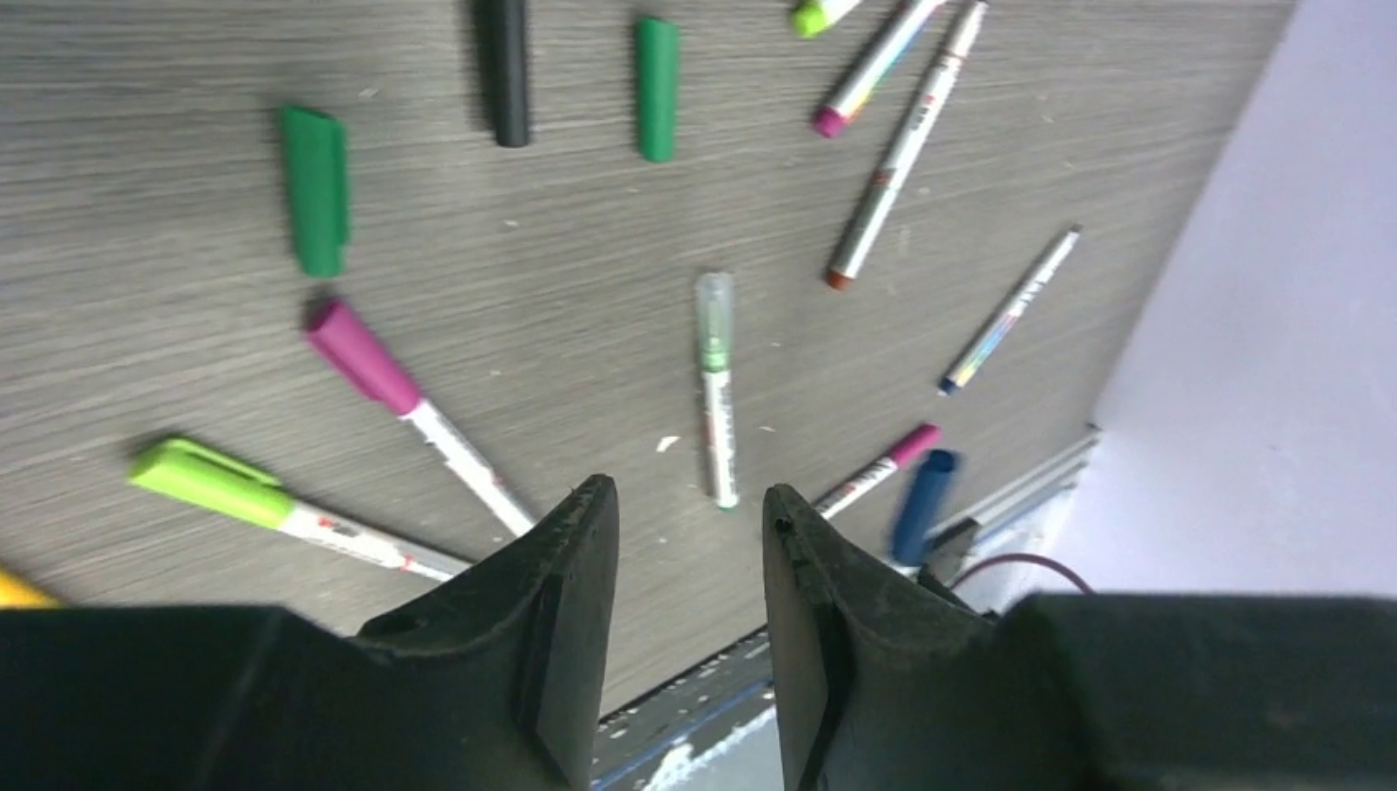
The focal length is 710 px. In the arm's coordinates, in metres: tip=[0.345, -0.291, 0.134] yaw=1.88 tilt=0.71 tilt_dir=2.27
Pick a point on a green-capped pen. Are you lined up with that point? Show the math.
Green-capped pen: pixel (182, 468)
Going straight down, the gripper lands at: (463, 289)
Offset right in the picture ≈ -0.087 m
Offset up in the picture ≈ -0.024 m
Picture right, in the arm's axes = (cos(yaw), sin(yaw)) = (cos(1.88), sin(1.88)) = (-0.304, 0.953)
Picture up, in the arm's axes = (-sin(yaw), cos(yaw)) = (-0.953, -0.304)
Move = offset right · picture right + offset up · picture up = -0.087 · (-0.304, 0.953) + (-0.024) · (-0.953, -0.304) = (0.049, -0.076) m
Goal = tip + move = (0.345, -0.291) + (0.049, -0.076) = (0.394, -0.367) m
Length of the move = √(0.049² + (-0.076)²) = 0.090 m
Lined up (within 0.02 m)? 0.090 ≥ 0.02, so no
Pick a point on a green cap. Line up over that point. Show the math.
Green cap: pixel (312, 132)
Going straight down, the gripper lands at: (463, 289)
Offset right in the picture ≈ -0.031 m
Offset up in the picture ≈ 0.056 m
Picture right, in the arm's axes = (cos(yaw), sin(yaw)) = (cos(1.88), sin(1.88)) = (-0.304, 0.953)
Picture up, in the arm's axes = (-sin(yaw), cos(yaw)) = (-0.953, -0.304)
Move = offset right · picture right + offset up · picture up = -0.031 · (-0.304, 0.953) + 0.056 · (-0.953, -0.304) = (-0.044, -0.047) m
Goal = tip + move = (0.345, -0.291) + (-0.044, -0.047) = (0.301, -0.338) m
Length of the move = √((-0.044)² + (-0.047)²) = 0.064 m
Already lined up (within 0.02 m)? 0.064 ≥ 0.02, so no
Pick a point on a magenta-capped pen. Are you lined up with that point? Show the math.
Magenta-capped pen: pixel (341, 338)
Going straight down, the gripper lands at: (463, 289)
Offset right in the picture ≈ -0.040 m
Offset up in the picture ≈ 0.001 m
Picture right, in the arm's axes = (cos(yaw), sin(yaw)) = (cos(1.88), sin(1.88)) = (-0.304, 0.953)
Picture up, in the arm's axes = (-sin(yaw), cos(yaw)) = (-0.953, -0.304)
Move = offset right · picture right + offset up · picture up = -0.040 · (-0.304, 0.953) + 0.001 · (-0.953, -0.304) = (0.011, -0.038) m
Goal = tip + move = (0.345, -0.291) + (0.011, -0.038) = (0.356, -0.329) m
Length of the move = √(0.011² + (-0.038)²) = 0.040 m
Lined up (within 0.02 m)? 0.040 ≥ 0.02, so no
